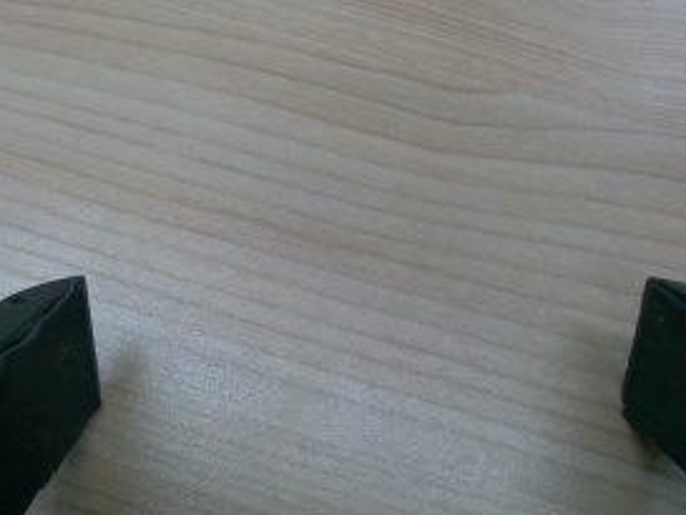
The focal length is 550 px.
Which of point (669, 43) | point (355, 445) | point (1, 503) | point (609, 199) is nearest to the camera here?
point (1, 503)

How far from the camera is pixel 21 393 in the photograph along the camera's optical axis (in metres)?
0.06

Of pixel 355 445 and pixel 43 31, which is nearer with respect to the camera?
pixel 355 445

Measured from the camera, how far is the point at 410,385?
0.10 meters

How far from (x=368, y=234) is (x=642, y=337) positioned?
0.166 feet

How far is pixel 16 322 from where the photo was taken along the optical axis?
65mm

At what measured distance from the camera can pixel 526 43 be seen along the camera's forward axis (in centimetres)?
13.7

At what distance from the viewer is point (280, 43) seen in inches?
5.29

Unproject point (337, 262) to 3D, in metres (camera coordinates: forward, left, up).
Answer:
(0.108, 0.001, -0.001)

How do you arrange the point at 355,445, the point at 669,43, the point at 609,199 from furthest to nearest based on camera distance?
the point at 669,43 > the point at 609,199 > the point at 355,445

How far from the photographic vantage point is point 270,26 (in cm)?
13.7

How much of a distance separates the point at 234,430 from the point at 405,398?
0.03 meters

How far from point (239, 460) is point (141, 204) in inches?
2.20

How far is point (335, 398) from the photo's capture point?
9.5 cm

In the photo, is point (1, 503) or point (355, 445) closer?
point (1, 503)

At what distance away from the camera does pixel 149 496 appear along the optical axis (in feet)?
0.28

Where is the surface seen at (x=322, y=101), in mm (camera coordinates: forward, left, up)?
(126, 5, 36)

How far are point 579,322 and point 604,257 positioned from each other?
1.6 cm

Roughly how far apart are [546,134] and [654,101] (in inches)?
1.12

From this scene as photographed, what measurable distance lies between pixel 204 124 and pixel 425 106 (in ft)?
0.17

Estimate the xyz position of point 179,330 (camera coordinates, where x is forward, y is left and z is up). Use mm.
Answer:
(100, 30, -14)

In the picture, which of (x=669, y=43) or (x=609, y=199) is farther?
(x=669, y=43)

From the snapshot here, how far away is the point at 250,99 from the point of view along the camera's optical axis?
12.6cm
